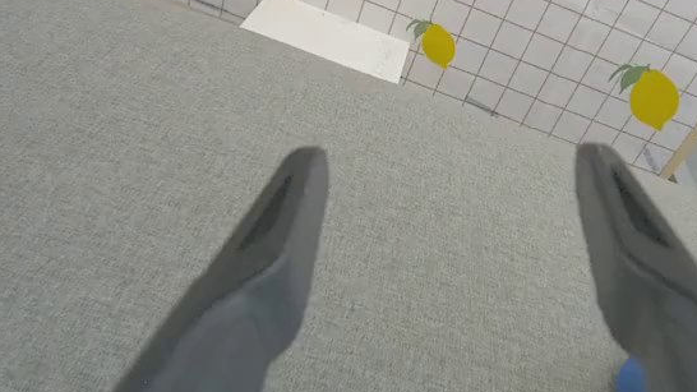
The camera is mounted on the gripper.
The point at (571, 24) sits 83.6 cm from the camera.
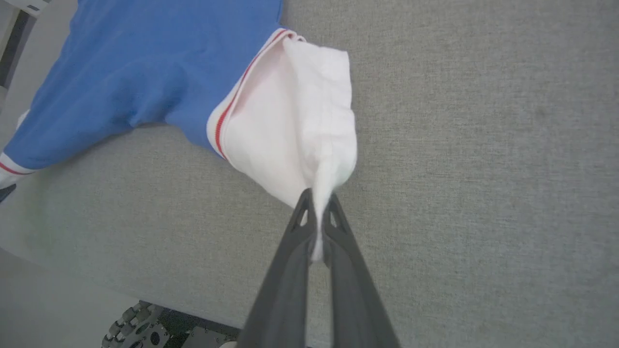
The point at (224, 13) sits 19.5 cm from the camera.
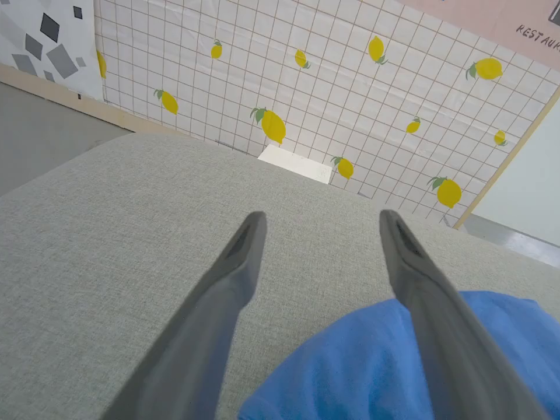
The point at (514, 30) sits 57.9 cm from the camera.
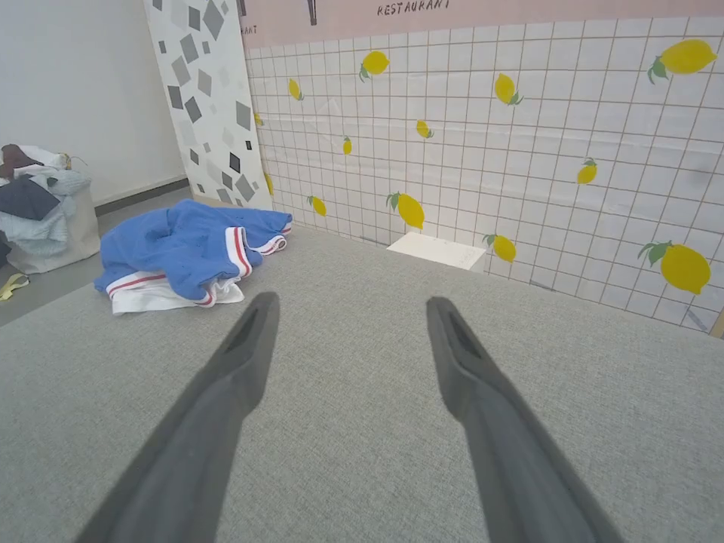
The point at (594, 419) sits 24.5 cm from the camera.
